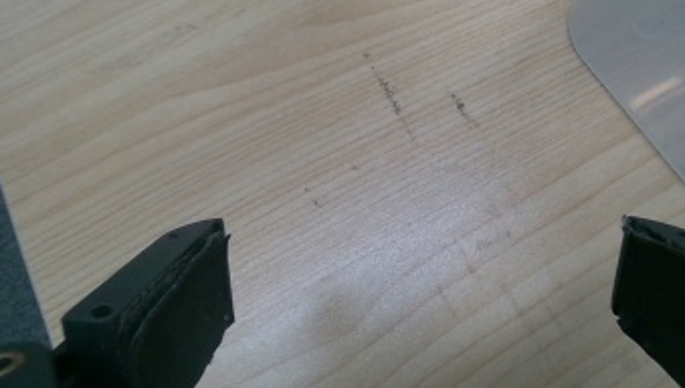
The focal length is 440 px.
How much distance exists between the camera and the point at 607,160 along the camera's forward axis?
0.145 metres

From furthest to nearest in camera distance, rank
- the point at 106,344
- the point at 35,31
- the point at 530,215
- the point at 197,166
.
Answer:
the point at 35,31 > the point at 197,166 > the point at 530,215 > the point at 106,344

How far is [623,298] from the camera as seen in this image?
0.085 m

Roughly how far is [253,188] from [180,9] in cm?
8.9

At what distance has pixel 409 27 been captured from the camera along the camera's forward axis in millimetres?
172

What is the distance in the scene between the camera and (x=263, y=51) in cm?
17.9

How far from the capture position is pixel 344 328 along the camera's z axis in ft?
0.469

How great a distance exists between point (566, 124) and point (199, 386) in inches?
6.10

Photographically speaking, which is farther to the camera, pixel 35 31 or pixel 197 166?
pixel 35 31

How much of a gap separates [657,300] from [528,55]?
0.112m

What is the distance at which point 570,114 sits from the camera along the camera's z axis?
152mm

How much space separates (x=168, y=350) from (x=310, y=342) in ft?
0.259

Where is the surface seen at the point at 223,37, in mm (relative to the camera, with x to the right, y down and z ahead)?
(-48, -64, 184)

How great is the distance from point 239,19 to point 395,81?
7.1 cm

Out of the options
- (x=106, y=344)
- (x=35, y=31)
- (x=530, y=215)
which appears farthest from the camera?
(x=35, y=31)

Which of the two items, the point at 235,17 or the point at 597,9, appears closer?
the point at 597,9

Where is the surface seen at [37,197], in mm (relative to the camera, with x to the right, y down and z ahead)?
(-117, 1, 175)

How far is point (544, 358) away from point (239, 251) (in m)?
0.107

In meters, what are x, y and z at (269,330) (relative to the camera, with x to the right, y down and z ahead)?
(-0.024, 0.046, 0.147)

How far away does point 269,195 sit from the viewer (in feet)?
0.528

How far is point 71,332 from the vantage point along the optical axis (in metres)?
0.060

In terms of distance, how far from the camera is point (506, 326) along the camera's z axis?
0.135 metres
